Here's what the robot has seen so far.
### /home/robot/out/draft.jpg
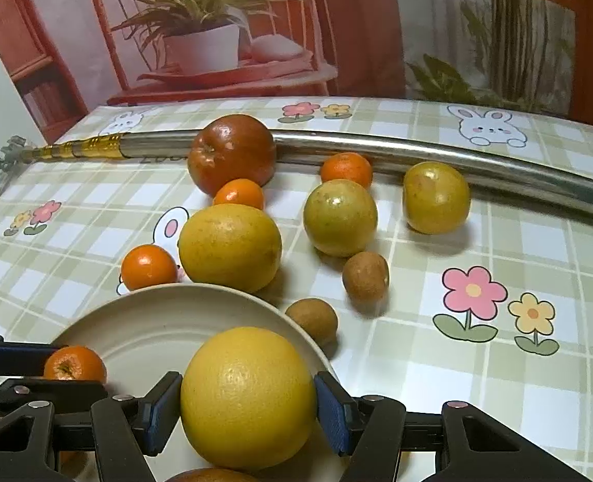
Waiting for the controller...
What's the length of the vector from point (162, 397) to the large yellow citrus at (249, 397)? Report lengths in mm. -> around 27 mm
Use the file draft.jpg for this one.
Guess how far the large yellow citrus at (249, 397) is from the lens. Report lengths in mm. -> around 110 mm
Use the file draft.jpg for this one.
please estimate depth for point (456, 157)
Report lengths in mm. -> around 263 mm
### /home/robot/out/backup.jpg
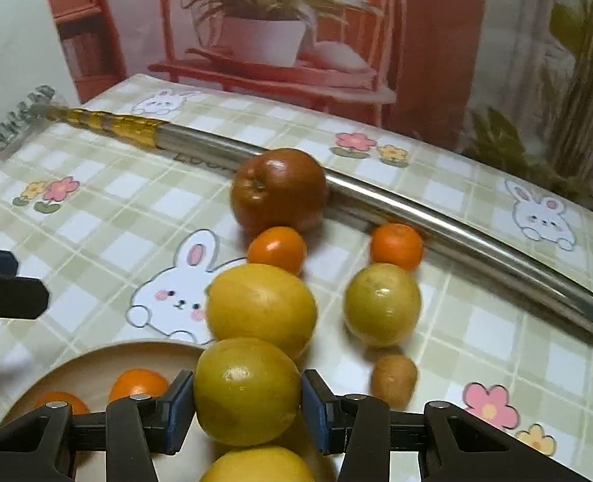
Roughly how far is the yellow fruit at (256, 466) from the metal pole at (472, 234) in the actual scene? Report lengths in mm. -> around 208 mm
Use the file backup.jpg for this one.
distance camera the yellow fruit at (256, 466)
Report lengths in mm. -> around 126 mm
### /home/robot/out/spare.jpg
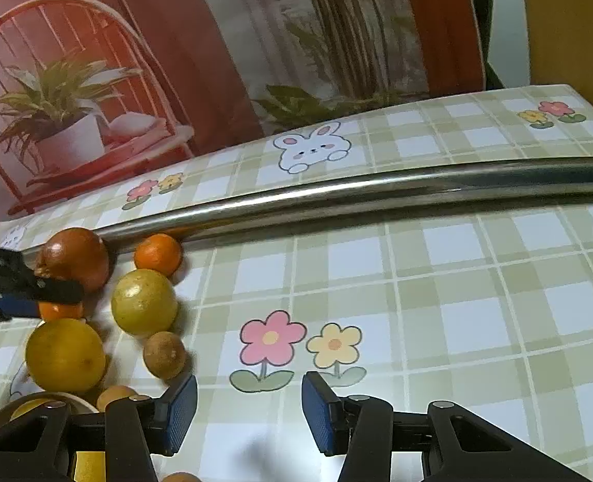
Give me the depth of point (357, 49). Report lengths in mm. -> around 532 mm
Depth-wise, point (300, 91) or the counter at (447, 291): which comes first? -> the counter at (447, 291)
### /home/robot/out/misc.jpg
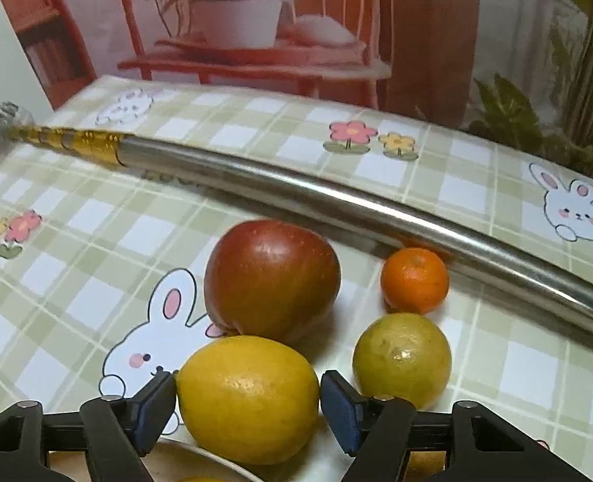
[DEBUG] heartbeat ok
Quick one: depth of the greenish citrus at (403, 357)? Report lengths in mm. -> around 154 mm
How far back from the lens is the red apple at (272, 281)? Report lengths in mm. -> around 167 mm
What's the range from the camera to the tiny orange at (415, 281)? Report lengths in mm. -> around 191 mm
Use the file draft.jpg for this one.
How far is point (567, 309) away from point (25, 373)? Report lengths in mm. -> around 315 mm
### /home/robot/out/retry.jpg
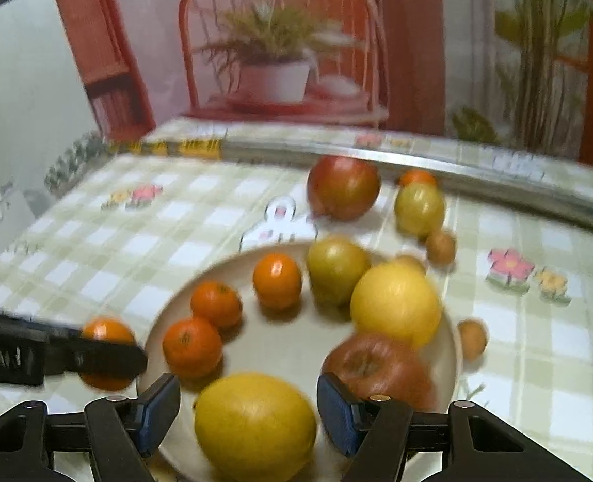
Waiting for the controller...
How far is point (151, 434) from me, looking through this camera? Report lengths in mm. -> around 90 mm
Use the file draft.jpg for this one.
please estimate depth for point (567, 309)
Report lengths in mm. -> around 189 mm
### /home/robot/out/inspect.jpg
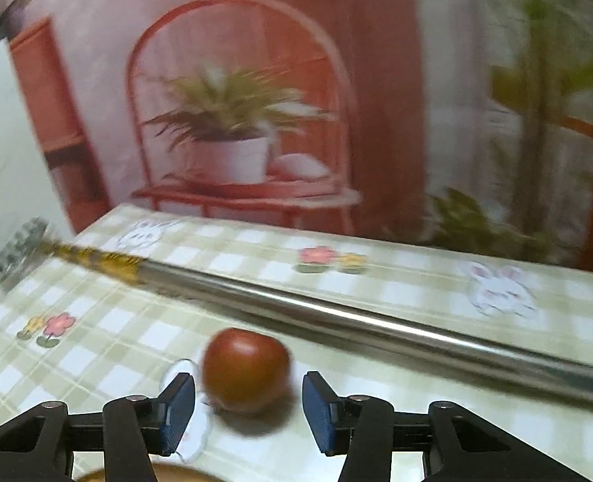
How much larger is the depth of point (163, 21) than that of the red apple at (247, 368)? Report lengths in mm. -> around 304 mm
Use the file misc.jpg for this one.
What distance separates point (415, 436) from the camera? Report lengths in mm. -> around 85 mm
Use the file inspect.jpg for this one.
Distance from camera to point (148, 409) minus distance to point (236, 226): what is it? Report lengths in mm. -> around -422 mm
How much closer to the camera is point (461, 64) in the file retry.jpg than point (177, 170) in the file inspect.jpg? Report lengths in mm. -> 111 mm
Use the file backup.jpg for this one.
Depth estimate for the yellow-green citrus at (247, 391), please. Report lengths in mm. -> around 120 mm
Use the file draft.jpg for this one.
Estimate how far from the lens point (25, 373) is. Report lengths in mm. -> around 162 mm
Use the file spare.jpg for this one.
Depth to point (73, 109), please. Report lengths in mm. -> around 563 mm
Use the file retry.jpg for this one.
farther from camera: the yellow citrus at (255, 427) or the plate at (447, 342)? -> the plate
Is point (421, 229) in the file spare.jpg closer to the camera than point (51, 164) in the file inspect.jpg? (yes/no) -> yes
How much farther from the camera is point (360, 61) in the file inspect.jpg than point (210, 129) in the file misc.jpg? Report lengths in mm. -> 165 mm
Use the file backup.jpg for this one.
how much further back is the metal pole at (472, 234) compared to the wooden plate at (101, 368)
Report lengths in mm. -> around 64 mm
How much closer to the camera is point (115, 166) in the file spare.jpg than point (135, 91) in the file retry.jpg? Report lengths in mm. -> 172 mm
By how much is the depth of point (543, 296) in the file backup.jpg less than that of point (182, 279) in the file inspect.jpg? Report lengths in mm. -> 148 mm
